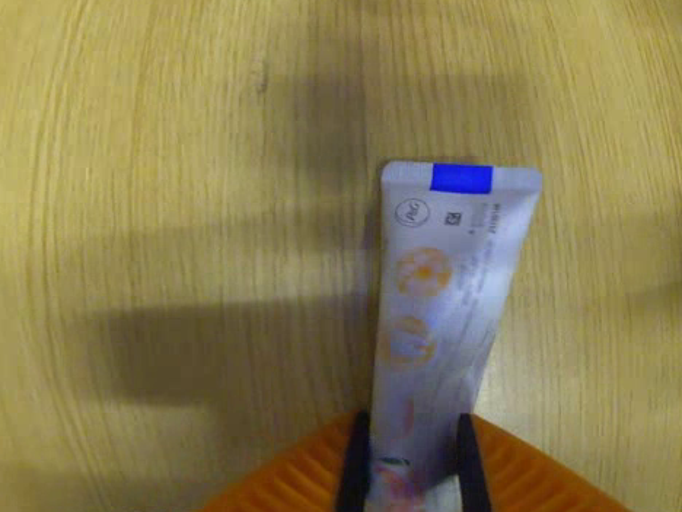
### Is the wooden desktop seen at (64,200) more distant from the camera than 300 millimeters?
no

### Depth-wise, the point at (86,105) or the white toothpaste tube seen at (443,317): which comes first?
the white toothpaste tube seen at (443,317)

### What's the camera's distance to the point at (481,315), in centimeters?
around 13.7 centimeters

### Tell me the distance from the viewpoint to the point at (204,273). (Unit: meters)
around 0.155 meters

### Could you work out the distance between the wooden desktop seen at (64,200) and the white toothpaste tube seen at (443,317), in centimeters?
around 14.5 centimeters

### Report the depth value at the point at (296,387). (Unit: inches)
around 6.0 inches

